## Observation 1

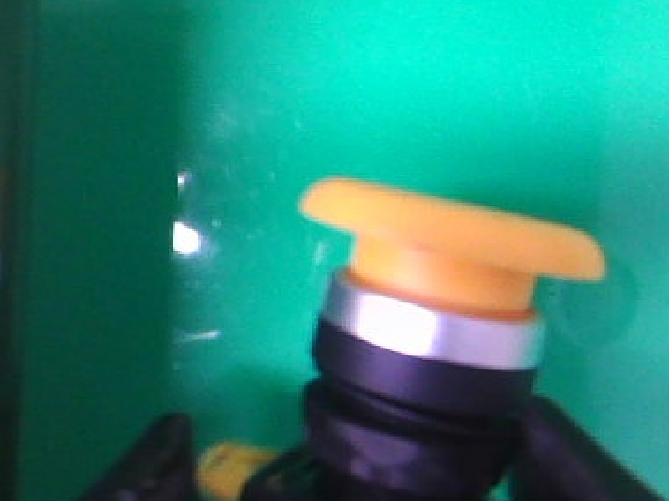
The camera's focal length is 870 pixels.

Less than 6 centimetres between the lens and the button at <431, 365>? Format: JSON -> {"result": false}
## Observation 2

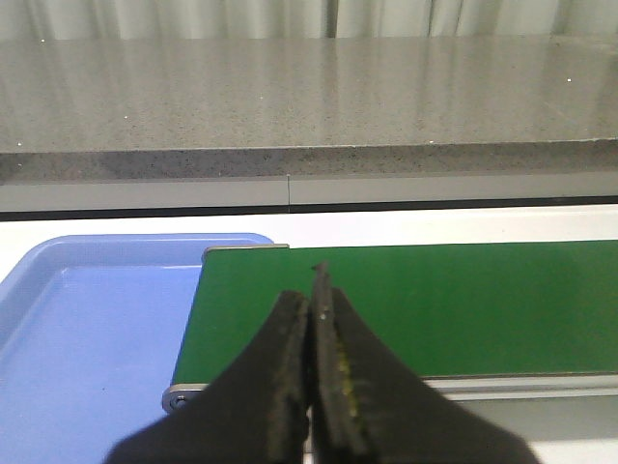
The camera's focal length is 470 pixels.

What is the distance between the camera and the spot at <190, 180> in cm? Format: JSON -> {"result_cm": 59.5}
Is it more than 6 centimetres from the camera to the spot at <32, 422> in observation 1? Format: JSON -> {"result": true}
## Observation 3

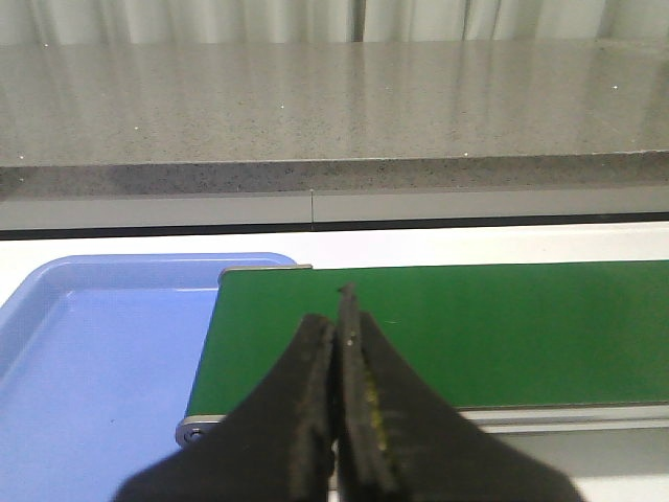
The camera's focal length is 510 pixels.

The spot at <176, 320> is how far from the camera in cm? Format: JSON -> {"result_cm": 48.5}
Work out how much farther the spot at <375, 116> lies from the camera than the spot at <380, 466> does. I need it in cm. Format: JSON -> {"result_cm": 63.2}
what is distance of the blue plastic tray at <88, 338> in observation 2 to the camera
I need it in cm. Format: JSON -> {"result_cm": 43.4}
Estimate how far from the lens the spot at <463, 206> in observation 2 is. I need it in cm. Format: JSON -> {"result_cm": 62.4}
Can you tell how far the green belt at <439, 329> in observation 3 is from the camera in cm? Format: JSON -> {"result_cm": 37.7}
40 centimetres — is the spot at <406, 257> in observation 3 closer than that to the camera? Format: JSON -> {"result": false}
